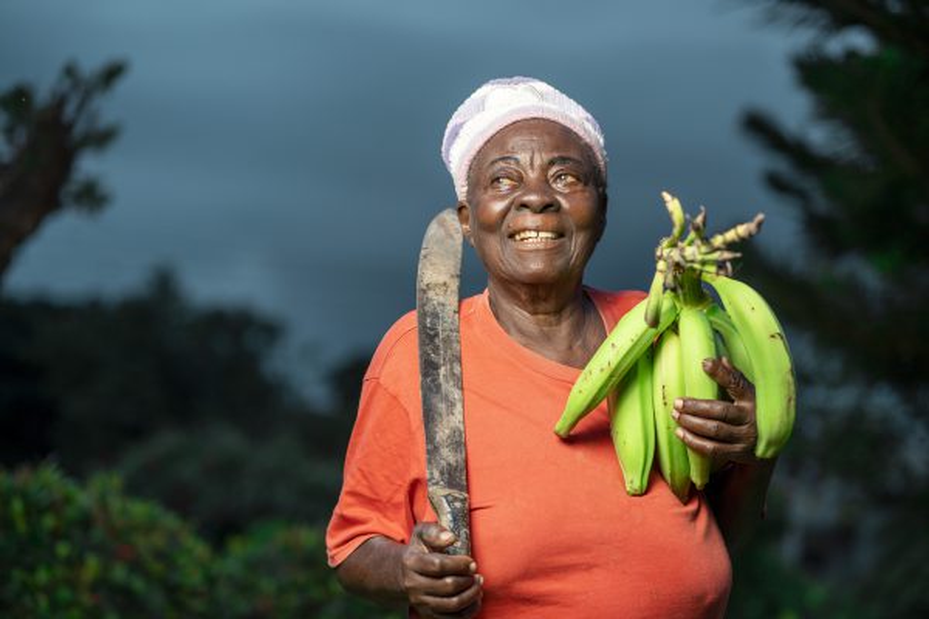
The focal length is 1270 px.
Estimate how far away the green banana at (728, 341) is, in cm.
279.1
